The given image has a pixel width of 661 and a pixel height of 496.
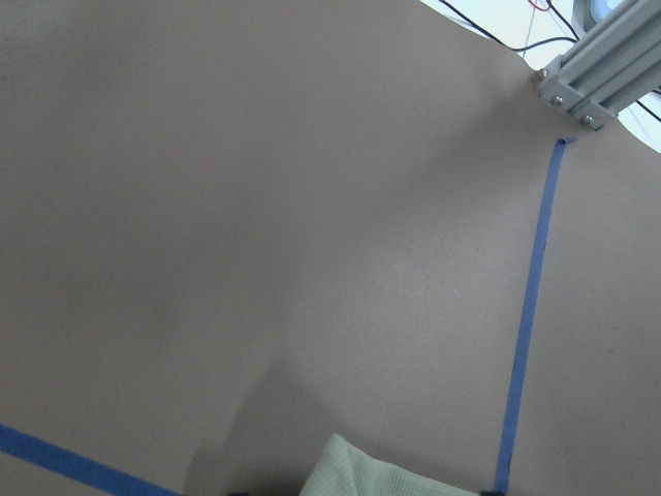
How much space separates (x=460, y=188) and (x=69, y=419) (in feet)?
0.93

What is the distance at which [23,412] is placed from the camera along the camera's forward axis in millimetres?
222

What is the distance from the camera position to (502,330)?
12.78 inches

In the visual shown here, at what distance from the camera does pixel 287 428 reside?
0.26 m

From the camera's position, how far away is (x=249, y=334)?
0.880ft

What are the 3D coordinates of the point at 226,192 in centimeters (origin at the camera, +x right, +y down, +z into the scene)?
(-6.3, -3.5, 29.2)

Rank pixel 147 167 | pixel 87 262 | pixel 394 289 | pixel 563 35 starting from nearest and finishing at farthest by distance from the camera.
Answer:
pixel 87 262, pixel 147 167, pixel 394 289, pixel 563 35

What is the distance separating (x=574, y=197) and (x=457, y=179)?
112mm

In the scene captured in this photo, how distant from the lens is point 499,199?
363mm

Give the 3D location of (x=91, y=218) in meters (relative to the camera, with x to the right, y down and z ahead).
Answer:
(-0.130, -0.018, 0.261)

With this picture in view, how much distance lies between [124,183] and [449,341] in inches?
8.62

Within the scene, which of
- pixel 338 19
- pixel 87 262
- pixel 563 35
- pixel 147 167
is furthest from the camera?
pixel 563 35

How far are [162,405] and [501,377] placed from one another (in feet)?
0.68

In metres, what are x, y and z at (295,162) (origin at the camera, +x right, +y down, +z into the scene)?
(-0.023, -0.058, 0.314)

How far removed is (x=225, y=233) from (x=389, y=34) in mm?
217

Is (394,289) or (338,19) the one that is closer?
(394,289)

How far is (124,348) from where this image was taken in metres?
0.24

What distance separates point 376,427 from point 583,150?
0.30m

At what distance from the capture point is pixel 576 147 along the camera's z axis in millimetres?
412

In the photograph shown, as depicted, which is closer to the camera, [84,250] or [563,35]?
[84,250]

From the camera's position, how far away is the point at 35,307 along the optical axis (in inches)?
9.38

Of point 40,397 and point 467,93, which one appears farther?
point 467,93

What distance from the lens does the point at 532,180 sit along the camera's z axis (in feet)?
1.25
